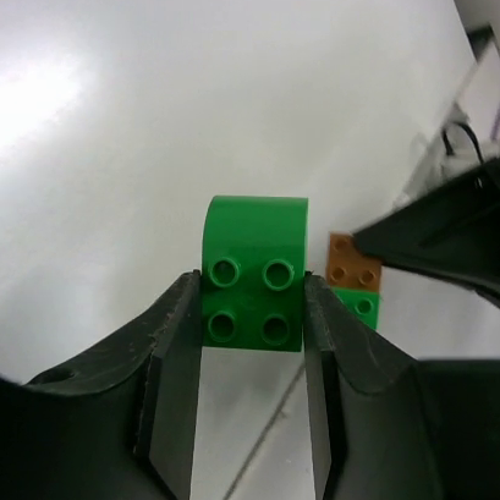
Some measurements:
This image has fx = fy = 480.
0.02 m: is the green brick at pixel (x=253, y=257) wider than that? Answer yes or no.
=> Yes
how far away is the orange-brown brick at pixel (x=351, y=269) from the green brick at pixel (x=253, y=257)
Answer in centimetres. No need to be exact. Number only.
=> 13
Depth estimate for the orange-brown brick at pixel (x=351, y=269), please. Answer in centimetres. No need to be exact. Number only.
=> 27
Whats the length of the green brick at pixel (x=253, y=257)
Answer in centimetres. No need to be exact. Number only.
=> 5
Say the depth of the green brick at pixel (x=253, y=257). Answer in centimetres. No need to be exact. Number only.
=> 15
